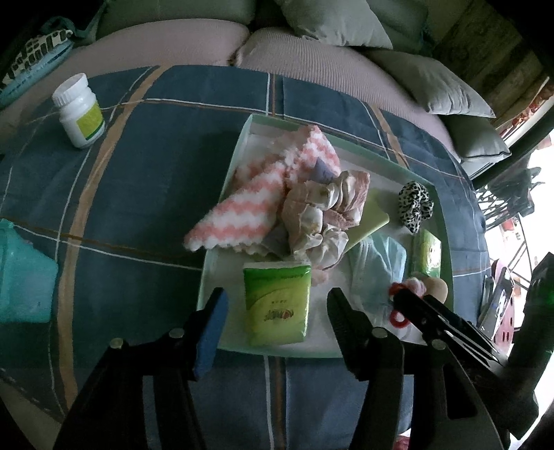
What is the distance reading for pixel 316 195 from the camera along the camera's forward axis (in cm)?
15.6

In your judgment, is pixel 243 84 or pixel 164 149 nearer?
pixel 164 149

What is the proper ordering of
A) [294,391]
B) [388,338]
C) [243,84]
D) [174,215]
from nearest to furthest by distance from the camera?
[388,338] < [294,391] < [174,215] < [243,84]

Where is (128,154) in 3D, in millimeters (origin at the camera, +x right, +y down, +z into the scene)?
(-170, -96, 188)

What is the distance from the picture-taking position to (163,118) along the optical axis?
214mm

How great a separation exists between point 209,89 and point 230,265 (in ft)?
0.873

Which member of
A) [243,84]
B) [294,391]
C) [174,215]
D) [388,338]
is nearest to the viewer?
[388,338]

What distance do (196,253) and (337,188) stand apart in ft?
0.423

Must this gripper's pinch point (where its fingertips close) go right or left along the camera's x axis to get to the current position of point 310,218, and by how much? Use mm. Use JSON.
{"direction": "right", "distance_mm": 26}

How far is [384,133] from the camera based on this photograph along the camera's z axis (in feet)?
1.042

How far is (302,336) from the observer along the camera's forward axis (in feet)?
0.497

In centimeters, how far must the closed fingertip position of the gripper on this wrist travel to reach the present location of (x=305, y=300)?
2.8

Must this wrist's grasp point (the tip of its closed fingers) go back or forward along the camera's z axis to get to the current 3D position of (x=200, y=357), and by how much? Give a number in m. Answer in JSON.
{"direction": "back", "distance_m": 0.063}

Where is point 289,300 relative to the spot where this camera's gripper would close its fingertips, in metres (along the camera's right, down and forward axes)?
(0.010, 0.008, 0.012)

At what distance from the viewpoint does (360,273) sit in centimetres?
19.5

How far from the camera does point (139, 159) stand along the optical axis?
7.48 inches

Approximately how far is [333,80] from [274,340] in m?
0.507

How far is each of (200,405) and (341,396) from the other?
0.131m

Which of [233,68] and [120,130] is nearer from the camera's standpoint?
[120,130]

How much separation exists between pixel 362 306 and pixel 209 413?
0.173 meters

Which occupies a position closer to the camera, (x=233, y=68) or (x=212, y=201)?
(x=212, y=201)

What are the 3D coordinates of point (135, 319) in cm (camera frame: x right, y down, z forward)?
(-11.9, 6.9, 14.2)

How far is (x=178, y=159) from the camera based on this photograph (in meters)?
0.201

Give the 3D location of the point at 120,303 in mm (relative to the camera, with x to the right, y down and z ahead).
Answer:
(-135, 57, 142)

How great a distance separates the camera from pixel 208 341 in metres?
0.080

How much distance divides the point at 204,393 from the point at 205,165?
0.715 ft

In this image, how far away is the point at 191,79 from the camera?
25.3 cm
